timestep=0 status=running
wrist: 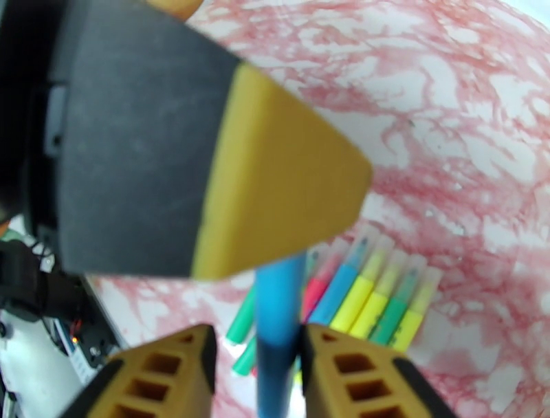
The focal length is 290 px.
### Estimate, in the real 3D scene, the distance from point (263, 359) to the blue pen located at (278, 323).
around 0.7 in

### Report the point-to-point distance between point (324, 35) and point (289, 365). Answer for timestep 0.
around 14.2 in

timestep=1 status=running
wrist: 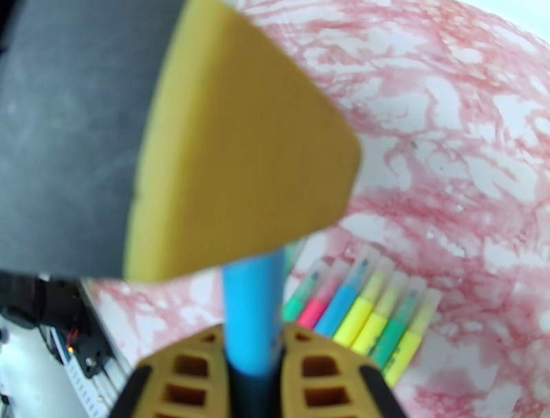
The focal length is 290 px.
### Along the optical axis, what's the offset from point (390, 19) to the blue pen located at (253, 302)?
around -10.5 in

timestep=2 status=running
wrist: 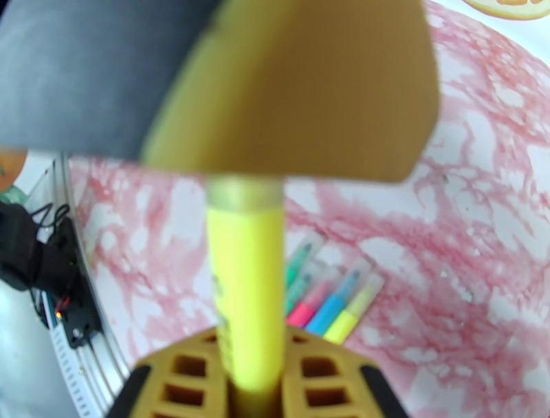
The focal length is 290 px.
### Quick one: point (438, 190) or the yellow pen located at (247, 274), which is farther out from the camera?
point (438, 190)

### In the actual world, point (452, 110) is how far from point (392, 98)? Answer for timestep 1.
around 2.7 in

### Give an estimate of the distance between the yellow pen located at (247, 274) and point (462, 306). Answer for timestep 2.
around 8.2 in

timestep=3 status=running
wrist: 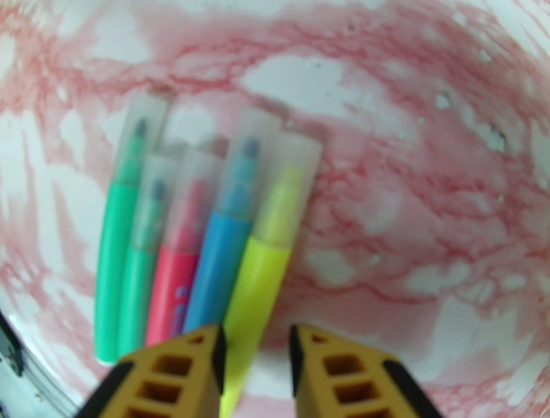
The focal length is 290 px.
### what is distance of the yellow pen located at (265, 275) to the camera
around 3.6 in

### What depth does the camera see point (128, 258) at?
around 4.1 in

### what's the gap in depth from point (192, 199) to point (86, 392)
around 1.3 in

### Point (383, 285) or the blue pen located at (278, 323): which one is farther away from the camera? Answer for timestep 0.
point (383, 285)

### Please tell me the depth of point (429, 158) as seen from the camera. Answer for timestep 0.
around 8.4 in

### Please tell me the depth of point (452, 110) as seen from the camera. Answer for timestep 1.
around 9.1 in

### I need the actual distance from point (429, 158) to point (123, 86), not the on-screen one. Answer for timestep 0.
around 9.6 in

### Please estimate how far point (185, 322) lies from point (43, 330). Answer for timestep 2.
around 10.7 in

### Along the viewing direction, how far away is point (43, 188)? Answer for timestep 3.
around 5.1 in

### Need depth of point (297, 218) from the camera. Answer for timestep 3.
around 3.8 in

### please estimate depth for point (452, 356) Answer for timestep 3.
around 3.5 in

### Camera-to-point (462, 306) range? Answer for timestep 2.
around 6.6 in

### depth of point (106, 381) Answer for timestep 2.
around 9.1 in

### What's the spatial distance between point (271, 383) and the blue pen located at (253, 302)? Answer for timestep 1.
around 1.2 in

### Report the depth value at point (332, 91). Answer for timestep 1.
around 11.8 in

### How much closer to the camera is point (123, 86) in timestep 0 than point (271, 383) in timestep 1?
1.2 in

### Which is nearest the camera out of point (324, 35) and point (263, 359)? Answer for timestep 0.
point (263, 359)

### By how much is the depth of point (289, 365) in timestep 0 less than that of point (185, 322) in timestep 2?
6.2 in

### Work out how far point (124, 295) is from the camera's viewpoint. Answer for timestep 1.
around 11.5 in

